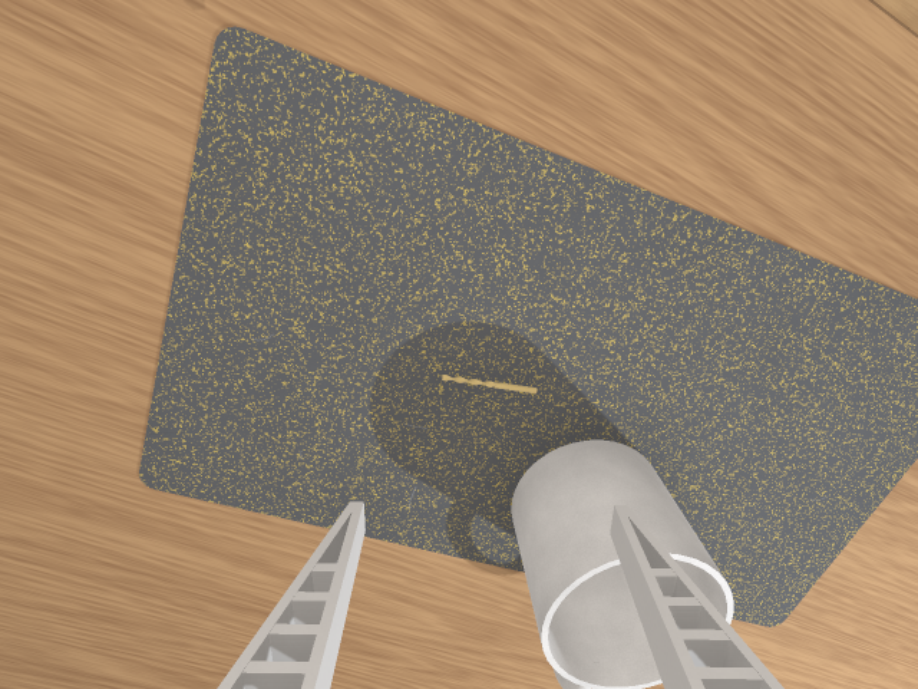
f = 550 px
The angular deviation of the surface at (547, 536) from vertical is 0 degrees.
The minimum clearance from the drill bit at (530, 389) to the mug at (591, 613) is 39 millimeters.
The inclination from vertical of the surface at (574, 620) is 0 degrees.
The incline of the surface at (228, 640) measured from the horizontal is 0 degrees.
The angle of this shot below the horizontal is 65 degrees.
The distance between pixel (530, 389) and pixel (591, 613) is 129 millimeters.
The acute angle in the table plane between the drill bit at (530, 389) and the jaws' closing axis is 10 degrees.
